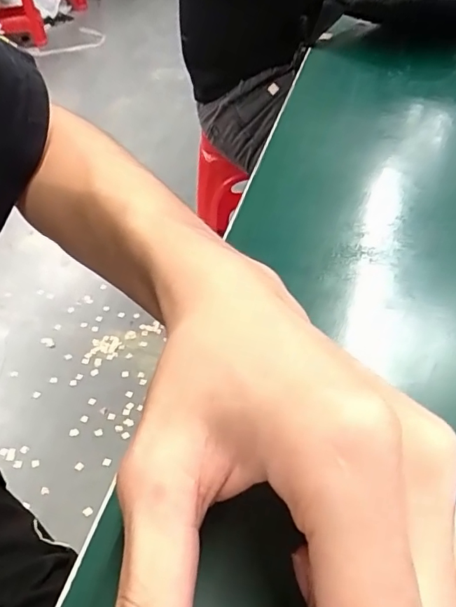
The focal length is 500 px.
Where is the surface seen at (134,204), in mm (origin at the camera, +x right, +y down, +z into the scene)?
(-44, -44, 241)

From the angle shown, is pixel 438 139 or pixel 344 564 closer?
pixel 344 564

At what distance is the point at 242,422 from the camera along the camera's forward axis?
120mm

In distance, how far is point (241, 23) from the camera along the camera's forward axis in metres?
1.087

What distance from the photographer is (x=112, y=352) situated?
50.21 inches

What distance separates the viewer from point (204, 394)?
13.2cm

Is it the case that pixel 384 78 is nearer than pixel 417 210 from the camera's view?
Yes

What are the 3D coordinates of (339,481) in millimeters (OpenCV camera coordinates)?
(22, 36, 96)

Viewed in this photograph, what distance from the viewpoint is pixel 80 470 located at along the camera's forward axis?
993 mm

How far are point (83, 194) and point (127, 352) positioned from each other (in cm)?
104.4

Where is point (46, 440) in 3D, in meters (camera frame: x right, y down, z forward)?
(-0.409, 0.311, 1.065)

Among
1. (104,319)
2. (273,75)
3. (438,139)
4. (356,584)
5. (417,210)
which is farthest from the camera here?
(104,319)

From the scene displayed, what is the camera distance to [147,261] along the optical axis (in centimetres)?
20.5

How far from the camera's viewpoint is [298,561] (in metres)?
0.134

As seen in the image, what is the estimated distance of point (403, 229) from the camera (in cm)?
65.6

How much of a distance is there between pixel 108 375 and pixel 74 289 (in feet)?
1.211

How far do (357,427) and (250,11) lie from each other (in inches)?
43.36

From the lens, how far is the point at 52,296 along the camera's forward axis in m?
1.456

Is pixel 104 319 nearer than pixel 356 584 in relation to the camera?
No

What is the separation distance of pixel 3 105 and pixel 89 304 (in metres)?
1.187

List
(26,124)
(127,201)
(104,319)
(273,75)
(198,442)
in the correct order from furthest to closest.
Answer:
(104,319) > (273,75) > (26,124) > (127,201) > (198,442)

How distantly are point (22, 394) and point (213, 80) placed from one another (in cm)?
82.0

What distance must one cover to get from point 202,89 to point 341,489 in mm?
1118
